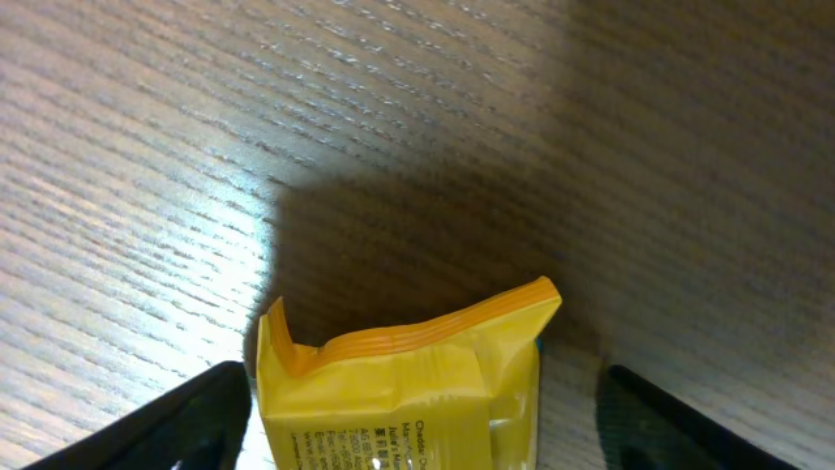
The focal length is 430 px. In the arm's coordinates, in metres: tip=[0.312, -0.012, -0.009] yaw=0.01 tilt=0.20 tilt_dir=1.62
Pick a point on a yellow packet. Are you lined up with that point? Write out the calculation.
Yellow packet: at (410, 397)
Going straight down, the gripper lands at: (416, 384)
Gap right in the image ≈ 0.000 m
Gap up in the image ≈ 0.013 m (measured parallel to the ground, though from here the point appears below the landing spot)
Image right, in the arm's axes = (cos(yaw), sin(yaw)) = (cos(0.01), sin(0.01)) = (1.000, 0.010)
Image up, in the arm's axes = (-sin(yaw), cos(yaw)) = (-0.010, 1.000)
Move = gap right × image right + gap up × image up = 0.000 × (1.000, 0.010) + 0.013 × (-0.010, 1.000) = (0.000, 0.013) m
Goal = tip + move = (0.312, -0.012) + (0.000, 0.013) = (0.312, 0.001) m
Distance to move = √(0.000² + 0.013²) = 0.013 m
Lined up (within 0.02 m)? 0.013 < 0.02, so yes
